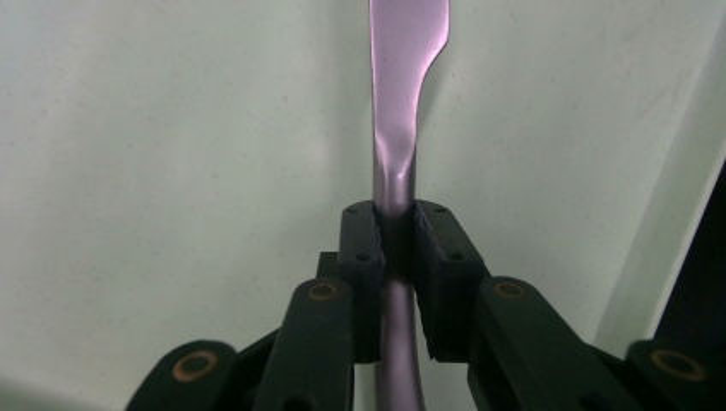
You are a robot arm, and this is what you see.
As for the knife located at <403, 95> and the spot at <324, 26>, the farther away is the spot at <324, 26>.
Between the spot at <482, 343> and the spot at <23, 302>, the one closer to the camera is the spot at <482, 343>.
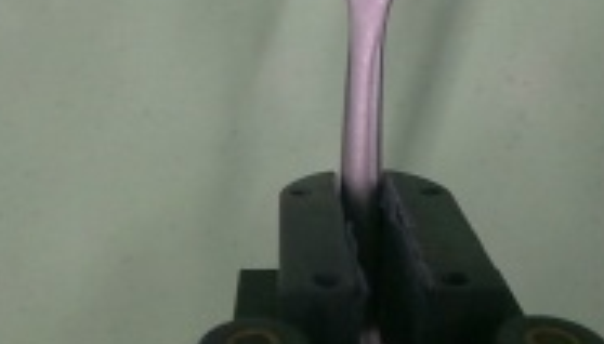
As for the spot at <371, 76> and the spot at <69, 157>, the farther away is the spot at <69, 157>.
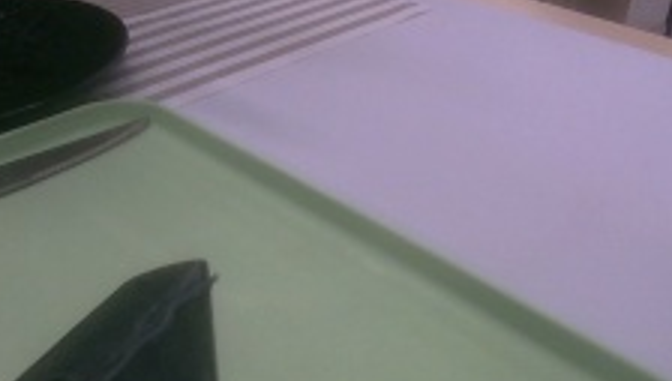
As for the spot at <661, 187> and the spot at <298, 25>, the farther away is the spot at <298, 25>.
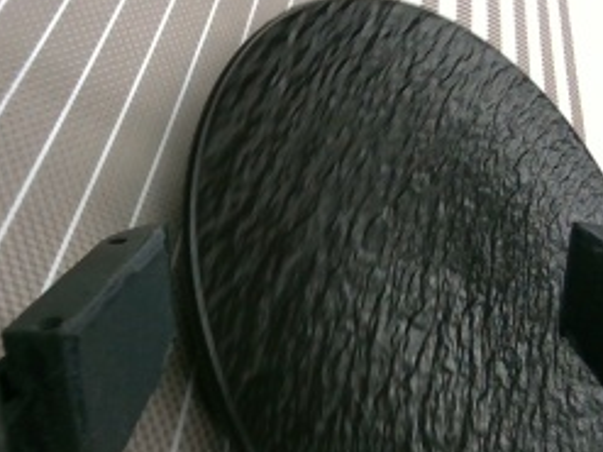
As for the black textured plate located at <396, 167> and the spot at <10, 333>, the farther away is the black textured plate located at <396, 167>.
